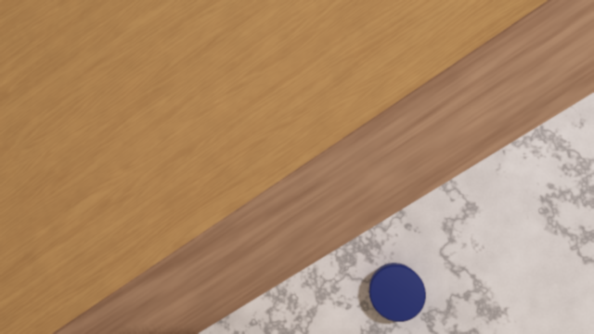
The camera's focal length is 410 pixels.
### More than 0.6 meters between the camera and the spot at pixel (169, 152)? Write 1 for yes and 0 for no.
1

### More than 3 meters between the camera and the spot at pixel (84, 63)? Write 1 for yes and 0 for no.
0

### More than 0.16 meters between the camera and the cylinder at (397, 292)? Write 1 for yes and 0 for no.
1

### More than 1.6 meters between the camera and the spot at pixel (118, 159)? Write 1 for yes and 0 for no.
0

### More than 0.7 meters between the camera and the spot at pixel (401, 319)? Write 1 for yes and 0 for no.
0

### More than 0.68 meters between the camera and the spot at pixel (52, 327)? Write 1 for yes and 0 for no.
1

